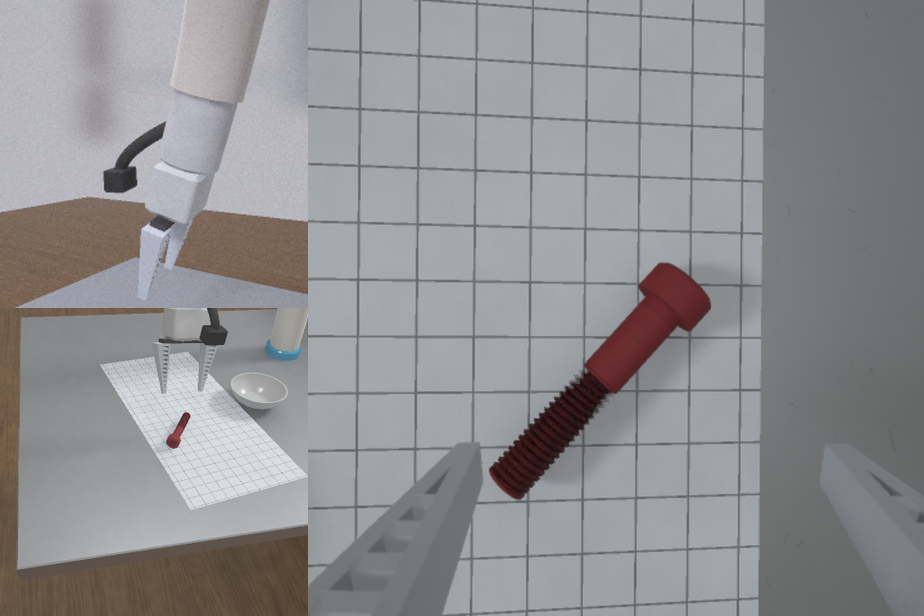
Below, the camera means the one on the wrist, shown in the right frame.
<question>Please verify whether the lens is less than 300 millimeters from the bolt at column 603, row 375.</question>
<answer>yes</answer>
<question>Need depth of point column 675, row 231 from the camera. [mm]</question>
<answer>~199 millimeters</answer>
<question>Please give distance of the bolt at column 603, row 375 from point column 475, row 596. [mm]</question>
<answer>~96 millimeters</answer>
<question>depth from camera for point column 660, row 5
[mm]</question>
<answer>~198 millimeters</answer>
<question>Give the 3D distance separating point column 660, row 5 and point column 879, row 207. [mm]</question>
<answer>~117 millimeters</answer>
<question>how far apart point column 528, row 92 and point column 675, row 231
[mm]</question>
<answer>~75 millimeters</answer>
